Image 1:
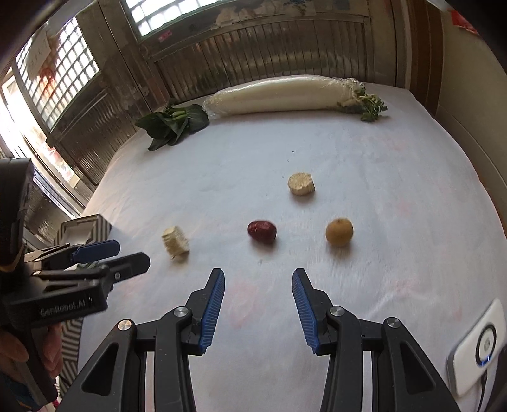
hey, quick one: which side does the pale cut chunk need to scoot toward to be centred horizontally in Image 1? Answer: right
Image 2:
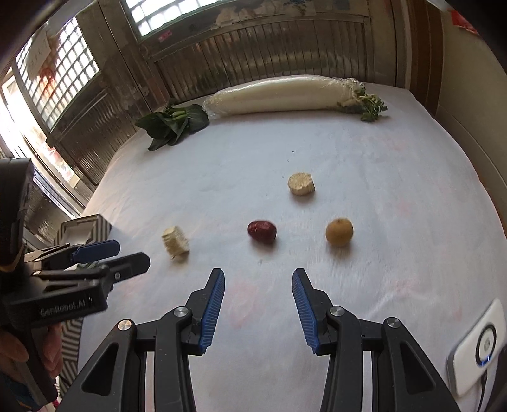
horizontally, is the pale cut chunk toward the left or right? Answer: left
